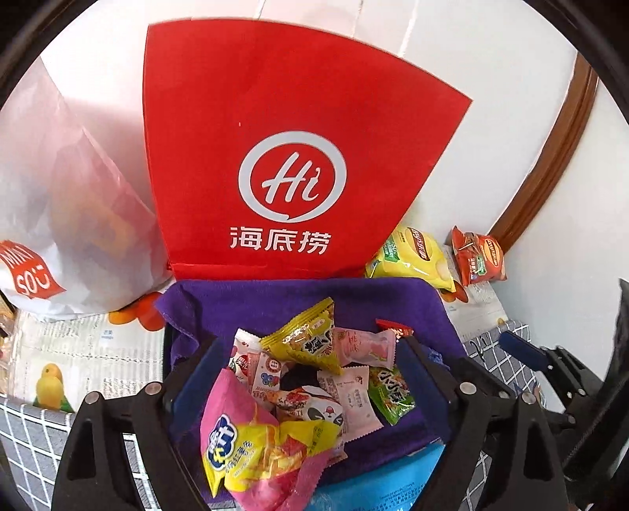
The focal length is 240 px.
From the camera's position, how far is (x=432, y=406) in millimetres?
71

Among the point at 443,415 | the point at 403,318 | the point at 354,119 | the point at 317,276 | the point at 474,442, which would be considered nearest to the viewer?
the point at 474,442

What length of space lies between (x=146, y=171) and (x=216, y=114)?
6.98 inches

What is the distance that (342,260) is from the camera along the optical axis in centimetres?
26.0

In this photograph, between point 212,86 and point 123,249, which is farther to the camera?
point 123,249

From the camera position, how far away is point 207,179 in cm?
15.9

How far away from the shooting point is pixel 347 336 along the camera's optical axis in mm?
256

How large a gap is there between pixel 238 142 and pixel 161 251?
0.174 metres

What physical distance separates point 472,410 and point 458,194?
1.483 ft

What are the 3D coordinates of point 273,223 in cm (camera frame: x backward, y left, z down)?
(-20.7, 3.2, -4.3)

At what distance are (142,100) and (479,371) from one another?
0.284 metres

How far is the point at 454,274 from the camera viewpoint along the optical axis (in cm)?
42.7

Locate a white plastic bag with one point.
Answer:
(59,220)

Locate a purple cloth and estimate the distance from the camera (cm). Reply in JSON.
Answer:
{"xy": [299, 299], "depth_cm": 27.7}

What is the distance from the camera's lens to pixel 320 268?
0.867ft

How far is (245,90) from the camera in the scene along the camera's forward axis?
0.367ft

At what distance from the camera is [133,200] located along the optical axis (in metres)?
0.187

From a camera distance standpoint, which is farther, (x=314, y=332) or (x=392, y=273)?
(x=392, y=273)

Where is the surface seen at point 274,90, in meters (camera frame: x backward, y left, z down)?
(-0.116, 0.022, -0.111)
